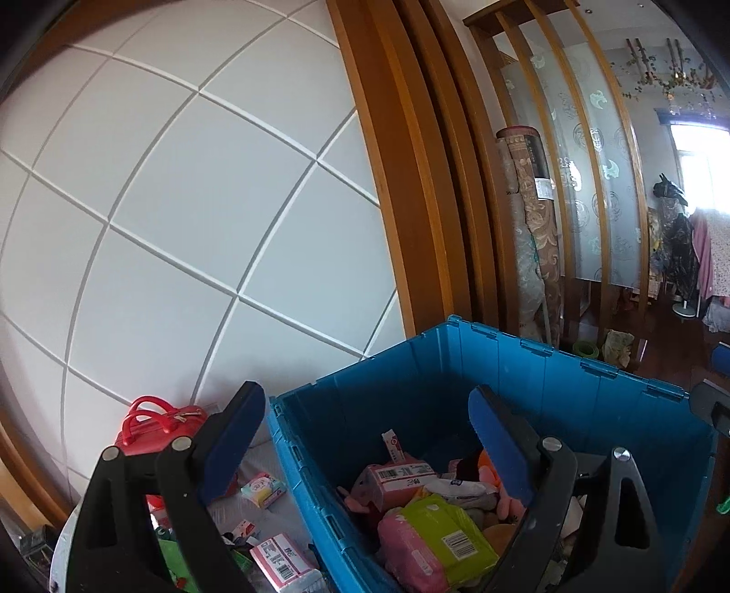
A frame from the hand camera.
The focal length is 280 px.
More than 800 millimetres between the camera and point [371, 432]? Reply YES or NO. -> NO
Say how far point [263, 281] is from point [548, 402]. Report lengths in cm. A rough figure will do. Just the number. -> 67
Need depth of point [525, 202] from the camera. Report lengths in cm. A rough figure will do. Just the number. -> 94
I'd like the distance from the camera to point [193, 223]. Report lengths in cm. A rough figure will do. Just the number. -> 57
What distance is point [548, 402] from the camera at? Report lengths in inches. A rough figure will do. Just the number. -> 14
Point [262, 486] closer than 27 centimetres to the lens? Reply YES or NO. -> NO
